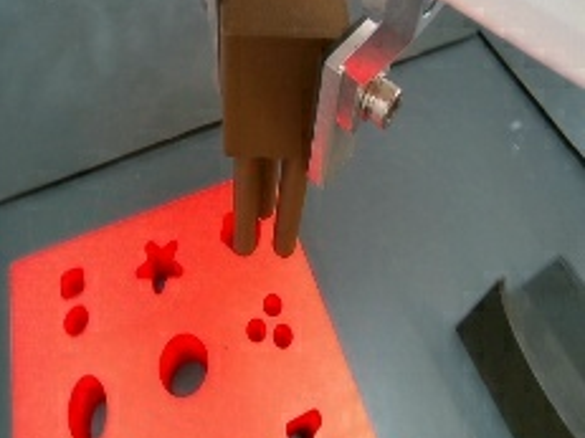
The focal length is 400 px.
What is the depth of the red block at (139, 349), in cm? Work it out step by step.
Actual size ≈ 24.1 cm
Edge pixels: (11, 349), (338, 349)
Size in pixels = 338 - 11 = 327 px
Distance = focal length × actual size / size in pixels = 400 × 24.1 / 327 = 29.5 cm
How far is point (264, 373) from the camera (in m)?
0.287
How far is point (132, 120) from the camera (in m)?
0.423
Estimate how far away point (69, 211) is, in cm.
40.0
